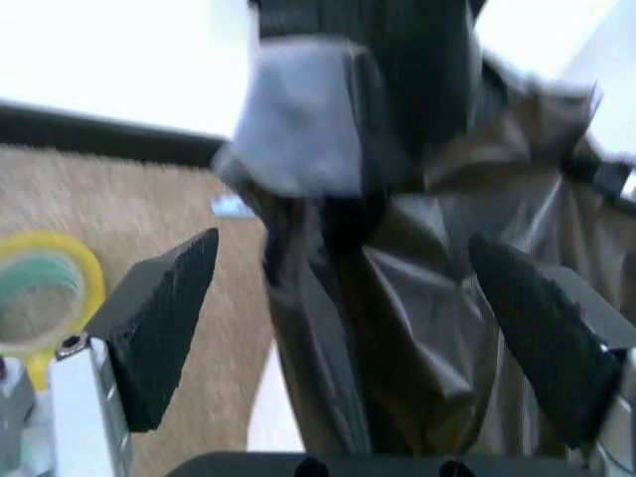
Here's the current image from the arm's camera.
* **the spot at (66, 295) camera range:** 35.5 centimeters
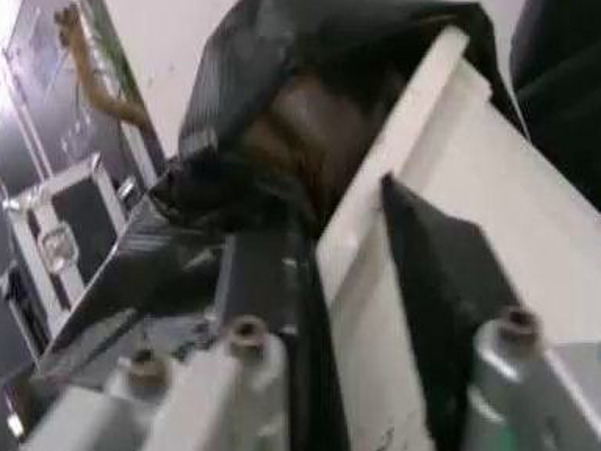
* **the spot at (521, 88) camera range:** 40.0 centimeters
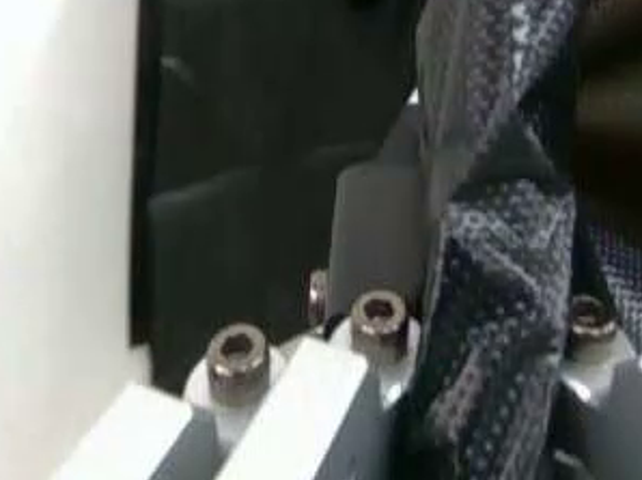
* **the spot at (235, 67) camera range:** 40.5 centimeters
